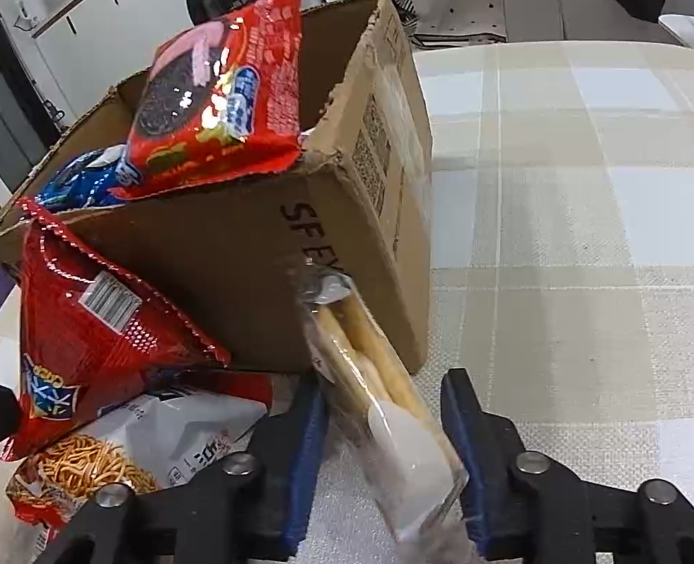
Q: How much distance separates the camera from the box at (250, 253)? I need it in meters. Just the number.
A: 0.124
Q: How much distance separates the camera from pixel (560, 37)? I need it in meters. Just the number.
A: 1.176
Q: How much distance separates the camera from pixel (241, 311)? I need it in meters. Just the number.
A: 0.147
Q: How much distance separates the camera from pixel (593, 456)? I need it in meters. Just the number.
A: 0.118
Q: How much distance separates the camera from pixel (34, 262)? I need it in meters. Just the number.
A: 0.105
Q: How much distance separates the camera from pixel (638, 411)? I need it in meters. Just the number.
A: 0.121
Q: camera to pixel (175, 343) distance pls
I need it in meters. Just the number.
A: 0.135
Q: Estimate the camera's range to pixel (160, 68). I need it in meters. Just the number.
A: 0.123
